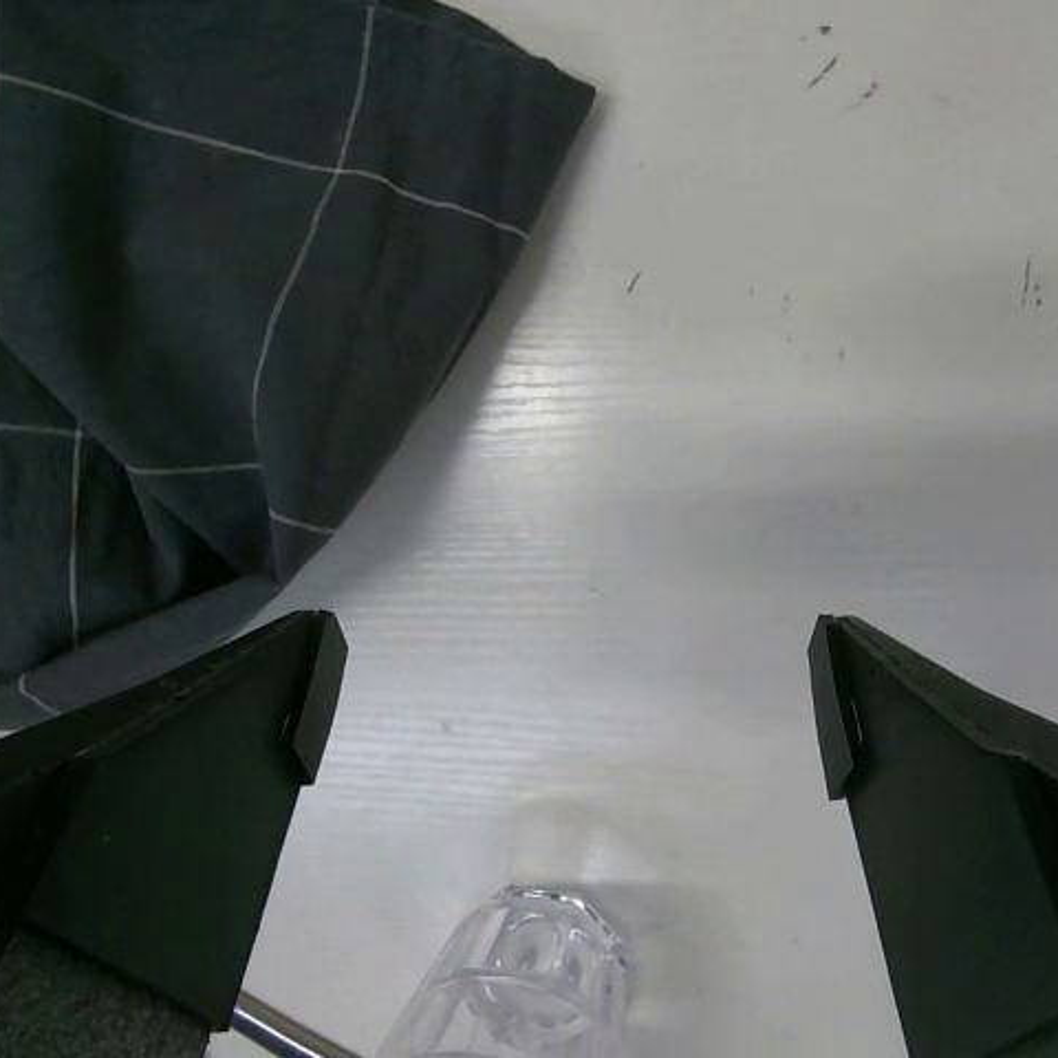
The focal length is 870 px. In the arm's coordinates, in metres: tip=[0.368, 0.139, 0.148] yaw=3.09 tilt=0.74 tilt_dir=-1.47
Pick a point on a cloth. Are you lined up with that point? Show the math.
Cloth: pixel (197, 241)
Going straight down, the gripper lands at: (645, 526)
Error right in the picture ~ -0.115 m
Error up in the picture ~ 0.081 m
Picture right, in the arm's axes = (cos(yaw), sin(yaw)) = (cos(3.09), sin(3.09)) = (-0.999, 0.052)
Picture up, in the arm's axes = (-sin(yaw), cos(yaw)) = (-0.052, -0.999)
Move = error right * picture right + error up * picture up = -0.115 * (-0.999, 0.052) + 0.081 * (-0.052, -0.999) = (0.111, -0.087) m
Goal = tip + move = (0.368, 0.139) + (0.111, -0.087) = (0.479, 0.052) m
Length of the move = sqrt(0.111**2 + (-0.087)**2) = 0.141 m
Lined up (within 0.02 m)? 0.141 >= 0.02, so no
